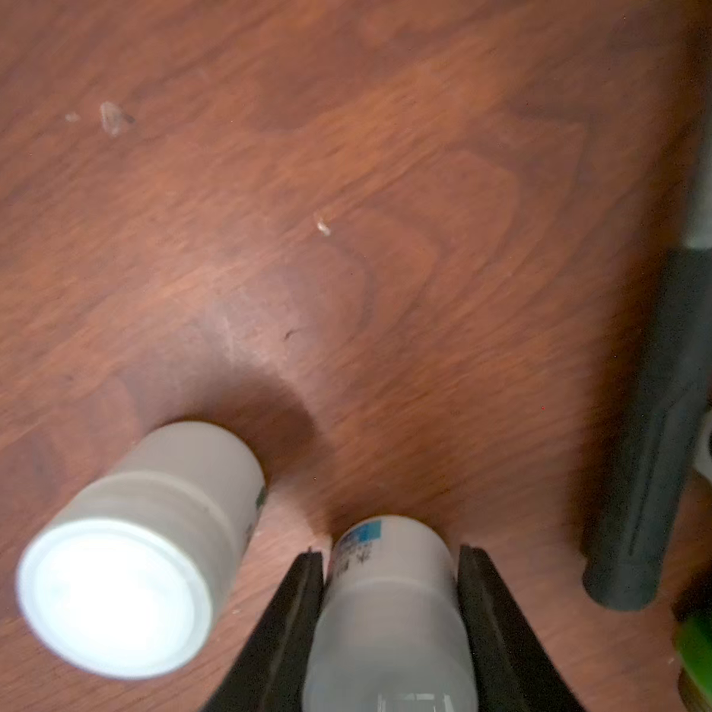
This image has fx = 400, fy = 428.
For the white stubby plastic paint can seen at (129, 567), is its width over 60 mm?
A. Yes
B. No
B.
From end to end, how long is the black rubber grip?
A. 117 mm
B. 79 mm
B.
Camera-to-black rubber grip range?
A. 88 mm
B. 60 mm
A.
